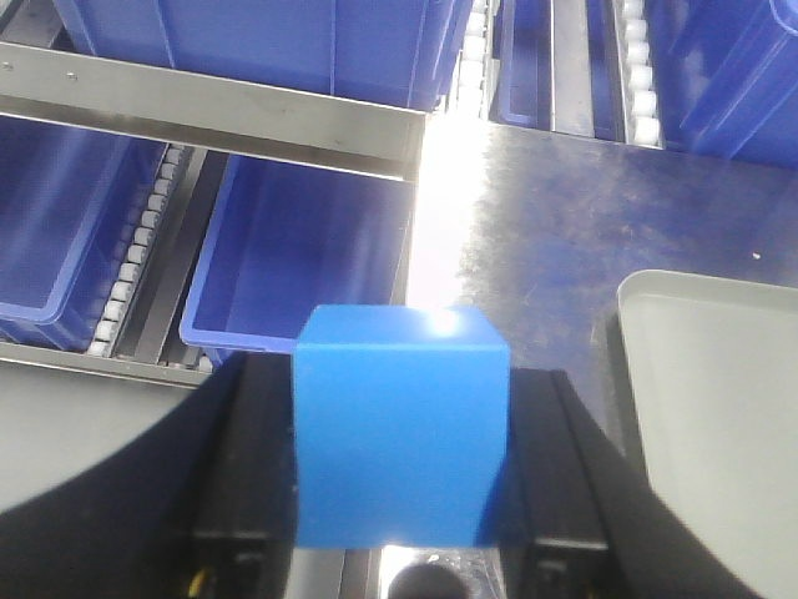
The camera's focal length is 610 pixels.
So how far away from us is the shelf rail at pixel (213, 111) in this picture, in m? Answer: Roughly 0.554 meters.
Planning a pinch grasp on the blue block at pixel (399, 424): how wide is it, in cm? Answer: The blue block at pixel (399, 424): about 3.3 centimeters.
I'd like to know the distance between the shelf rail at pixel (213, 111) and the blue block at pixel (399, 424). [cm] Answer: Roughly 51.4 centimeters.
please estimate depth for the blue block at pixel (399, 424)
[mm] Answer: Roughly 93 millimeters from the viewpoint.
